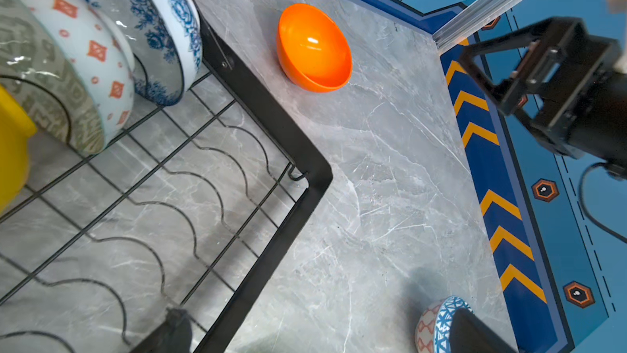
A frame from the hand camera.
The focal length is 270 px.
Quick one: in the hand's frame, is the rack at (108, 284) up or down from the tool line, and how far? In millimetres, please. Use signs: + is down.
86

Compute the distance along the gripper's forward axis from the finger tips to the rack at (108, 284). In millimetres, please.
96

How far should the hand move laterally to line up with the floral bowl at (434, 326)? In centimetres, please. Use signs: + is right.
14.6

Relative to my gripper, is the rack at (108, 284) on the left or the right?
left

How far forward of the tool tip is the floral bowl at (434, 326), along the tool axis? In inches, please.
6.3

